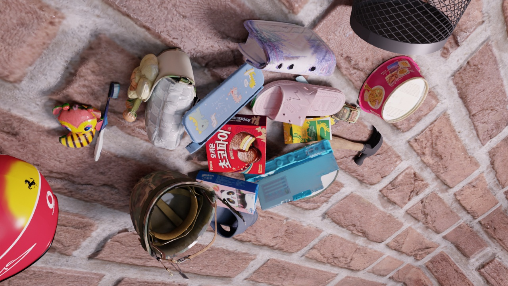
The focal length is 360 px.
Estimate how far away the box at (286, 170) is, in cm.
91.6
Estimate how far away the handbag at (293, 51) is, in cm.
68.8
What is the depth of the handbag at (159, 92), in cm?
66.3
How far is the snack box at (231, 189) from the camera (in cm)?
91.0
